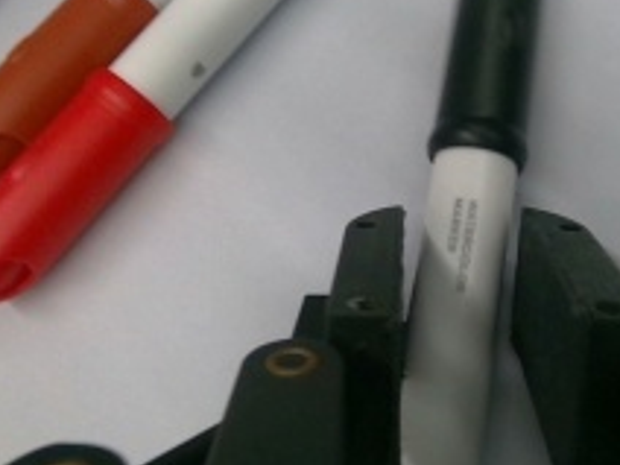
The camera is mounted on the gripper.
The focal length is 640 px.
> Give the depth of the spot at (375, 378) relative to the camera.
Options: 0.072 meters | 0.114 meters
0.072 meters
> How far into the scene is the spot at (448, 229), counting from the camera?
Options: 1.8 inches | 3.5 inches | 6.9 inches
3.5 inches
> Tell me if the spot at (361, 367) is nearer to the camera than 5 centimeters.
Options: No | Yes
No
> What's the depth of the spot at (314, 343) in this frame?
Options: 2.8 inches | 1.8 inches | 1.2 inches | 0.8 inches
2.8 inches
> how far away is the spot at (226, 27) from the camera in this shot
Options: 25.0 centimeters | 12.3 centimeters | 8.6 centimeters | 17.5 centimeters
12.3 centimeters
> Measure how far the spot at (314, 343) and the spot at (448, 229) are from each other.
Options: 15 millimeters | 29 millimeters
29 millimeters
